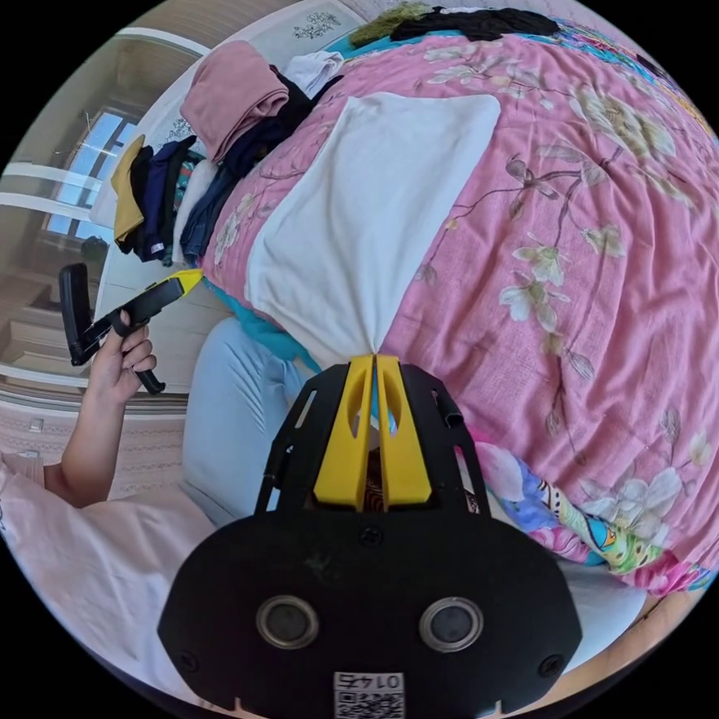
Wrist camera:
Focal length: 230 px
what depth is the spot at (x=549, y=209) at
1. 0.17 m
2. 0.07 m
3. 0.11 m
3. 0.11 m
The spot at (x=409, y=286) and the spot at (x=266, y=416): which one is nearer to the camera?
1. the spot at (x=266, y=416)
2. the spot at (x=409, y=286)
2. the spot at (x=409, y=286)
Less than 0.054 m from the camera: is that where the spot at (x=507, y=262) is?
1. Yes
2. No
2. No
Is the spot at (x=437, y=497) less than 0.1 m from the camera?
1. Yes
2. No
1. Yes
